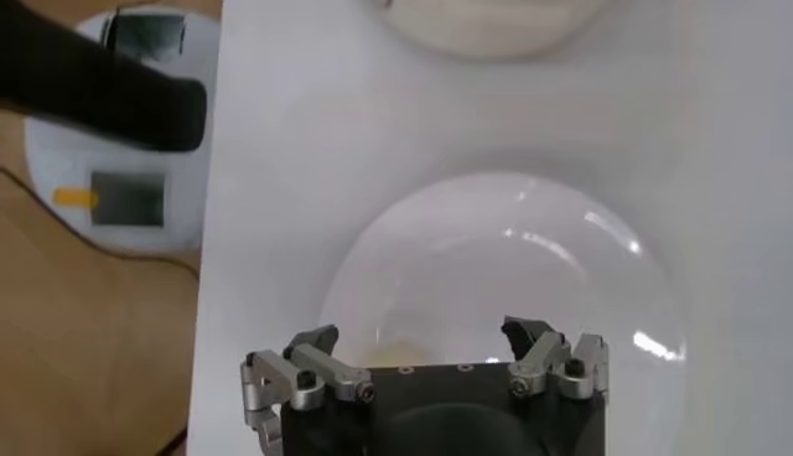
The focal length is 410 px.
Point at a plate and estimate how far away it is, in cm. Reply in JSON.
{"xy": [493, 245], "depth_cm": 37.4}
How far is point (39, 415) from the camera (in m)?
1.074
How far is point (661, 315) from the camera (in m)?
0.373
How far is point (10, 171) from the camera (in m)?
1.121
